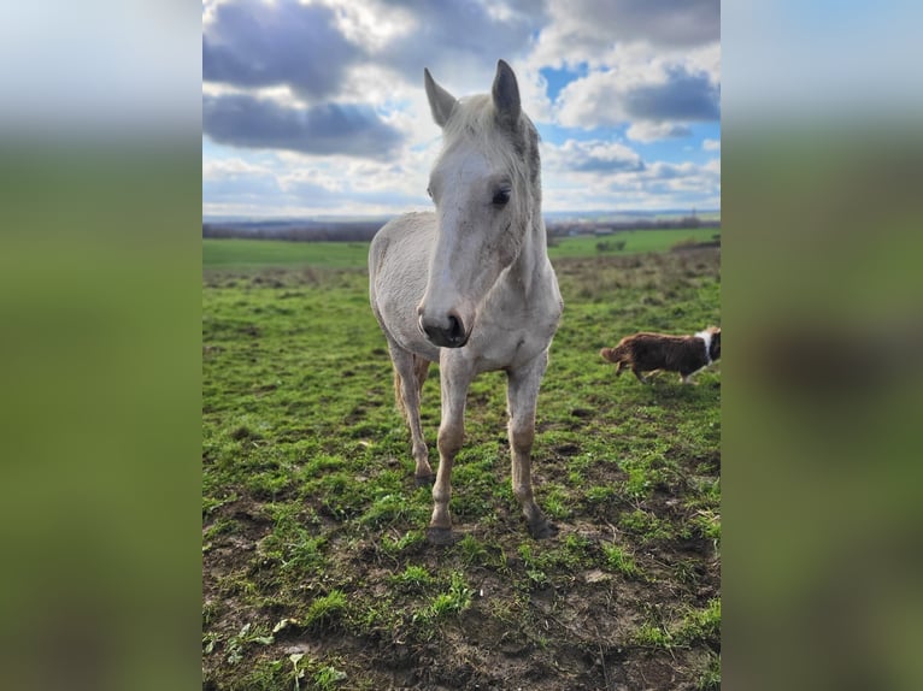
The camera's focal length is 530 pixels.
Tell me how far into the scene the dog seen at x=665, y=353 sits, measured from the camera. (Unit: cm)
That's 380.3 centimetres.

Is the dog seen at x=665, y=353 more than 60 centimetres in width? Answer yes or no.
no

